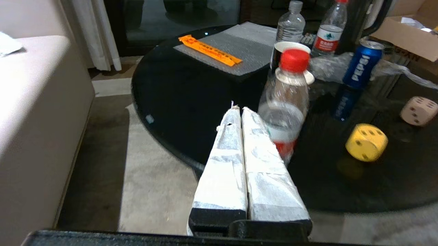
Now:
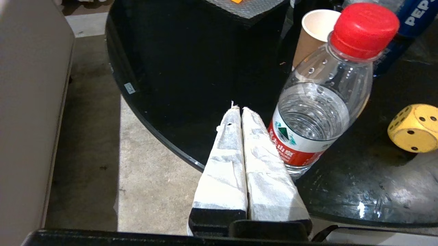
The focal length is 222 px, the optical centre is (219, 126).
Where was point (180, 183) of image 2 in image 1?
[178, 222]
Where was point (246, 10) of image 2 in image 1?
[237, 70]
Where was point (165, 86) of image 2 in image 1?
[177, 118]
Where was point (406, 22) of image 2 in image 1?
[352, 78]
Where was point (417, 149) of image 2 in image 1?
[367, 157]
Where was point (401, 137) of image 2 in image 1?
[354, 149]
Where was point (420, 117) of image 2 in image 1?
[362, 132]
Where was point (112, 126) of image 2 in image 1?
[118, 169]
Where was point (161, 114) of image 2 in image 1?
[174, 136]
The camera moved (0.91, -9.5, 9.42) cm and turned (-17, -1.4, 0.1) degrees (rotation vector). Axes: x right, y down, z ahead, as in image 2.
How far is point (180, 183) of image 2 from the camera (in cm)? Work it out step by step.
In image 1: (178, 222)
Lens distortion: small
Without the rotation = (178, 222) rotated by (17, 1.4, -0.1) degrees = (187, 151)
Shift in y = 151 - 183 = -32 px
Pixels from centre = 151 - 126 = 25 px
Depth = (focal length * move down - pixels from centre * move ahead) / shift = (222 * (-9.5) - 25 * 9.42) / (-32) = (-2109 - 235.5) / (-32) = -2344.5 / (-32) = 73.3 cm
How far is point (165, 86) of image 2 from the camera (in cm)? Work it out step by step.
In image 1: (177, 118)
Lens distortion: small
Without the rotation = (177, 118) rotated by (17, 1.4, -0.1) degrees = (180, 50)
Shift in y = 50 - 86 = -36 px
Pixels from centre = 50 - 126 = -76 px
Depth = (focal length * move down - pixels from centre * move ahead) / shift = (222 * (-9.5) - (-76) * 9.42) / (-36) = (-2109 - (-715.92)) / (-36) = -1393.08 / (-36) = 38.7 cm
